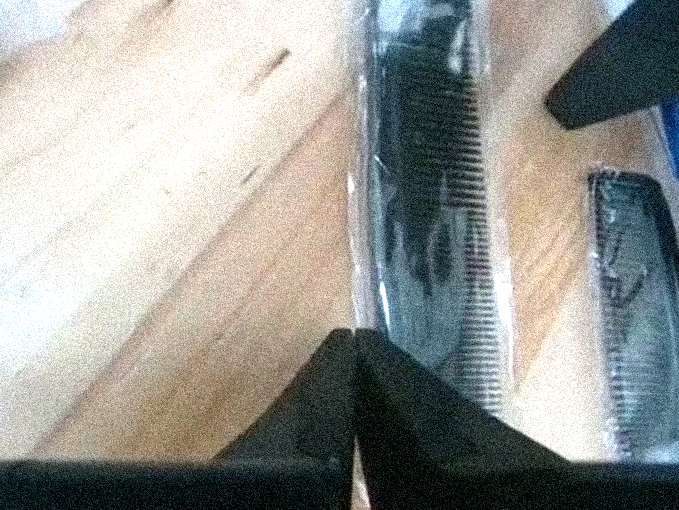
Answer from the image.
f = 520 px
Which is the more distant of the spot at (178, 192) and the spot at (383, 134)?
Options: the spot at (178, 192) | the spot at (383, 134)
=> the spot at (383, 134)
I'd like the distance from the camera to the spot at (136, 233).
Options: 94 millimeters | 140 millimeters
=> 94 millimeters
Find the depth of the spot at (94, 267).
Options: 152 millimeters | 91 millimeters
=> 91 millimeters
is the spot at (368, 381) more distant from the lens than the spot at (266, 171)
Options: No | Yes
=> No
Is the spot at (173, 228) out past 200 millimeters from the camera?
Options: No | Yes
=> No
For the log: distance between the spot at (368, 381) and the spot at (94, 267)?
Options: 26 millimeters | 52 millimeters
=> 52 millimeters
